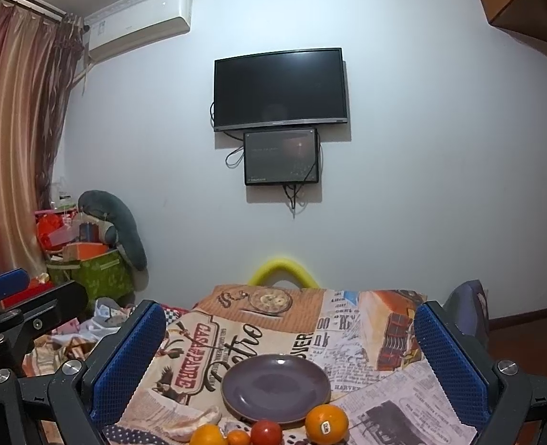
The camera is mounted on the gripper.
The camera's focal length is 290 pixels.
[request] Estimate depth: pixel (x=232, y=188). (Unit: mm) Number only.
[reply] 1626
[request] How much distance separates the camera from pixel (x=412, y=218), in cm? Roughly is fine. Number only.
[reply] 147
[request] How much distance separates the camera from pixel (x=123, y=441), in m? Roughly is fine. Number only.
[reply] 0.31
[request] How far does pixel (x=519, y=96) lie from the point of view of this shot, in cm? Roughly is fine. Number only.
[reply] 124
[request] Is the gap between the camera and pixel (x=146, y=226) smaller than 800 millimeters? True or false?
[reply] false
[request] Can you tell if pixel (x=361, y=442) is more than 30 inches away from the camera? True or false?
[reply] false
